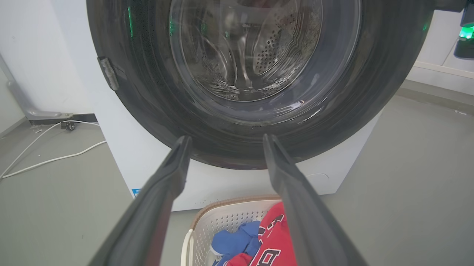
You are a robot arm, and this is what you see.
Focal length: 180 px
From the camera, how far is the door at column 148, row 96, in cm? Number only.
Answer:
29.0
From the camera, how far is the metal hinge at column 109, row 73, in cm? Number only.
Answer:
25.3
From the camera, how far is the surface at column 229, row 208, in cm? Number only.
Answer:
42.9
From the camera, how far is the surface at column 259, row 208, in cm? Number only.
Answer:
44.9
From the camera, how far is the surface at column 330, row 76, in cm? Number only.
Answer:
35.1
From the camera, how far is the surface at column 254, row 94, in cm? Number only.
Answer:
39.5
